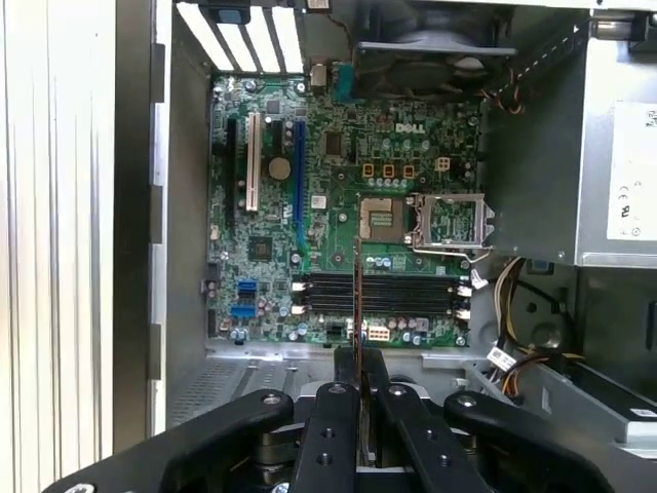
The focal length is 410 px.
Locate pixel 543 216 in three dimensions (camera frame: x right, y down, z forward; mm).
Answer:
(145, -24, 272)

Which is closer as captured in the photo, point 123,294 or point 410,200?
point 123,294

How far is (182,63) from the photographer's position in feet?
1.001

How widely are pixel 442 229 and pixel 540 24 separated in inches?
7.08

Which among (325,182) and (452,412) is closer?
(452,412)

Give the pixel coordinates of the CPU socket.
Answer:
(382, 218)

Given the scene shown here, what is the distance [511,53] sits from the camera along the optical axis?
0.747 ft

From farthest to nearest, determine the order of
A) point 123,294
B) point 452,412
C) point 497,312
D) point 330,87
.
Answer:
point 497,312, point 330,87, point 123,294, point 452,412

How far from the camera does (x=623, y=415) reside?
25.0cm

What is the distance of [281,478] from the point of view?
10.5 cm

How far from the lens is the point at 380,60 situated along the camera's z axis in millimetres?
248

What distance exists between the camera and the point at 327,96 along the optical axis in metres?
0.369

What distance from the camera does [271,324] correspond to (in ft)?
1.254

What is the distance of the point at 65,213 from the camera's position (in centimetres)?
38.4

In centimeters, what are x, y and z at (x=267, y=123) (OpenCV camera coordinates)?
(-5.6, -11.5, 36.4)

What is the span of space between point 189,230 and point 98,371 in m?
0.189

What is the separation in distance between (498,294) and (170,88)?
321mm

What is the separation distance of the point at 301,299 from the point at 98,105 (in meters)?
0.263

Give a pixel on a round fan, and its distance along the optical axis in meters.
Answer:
(431, 62), 0.252 meters
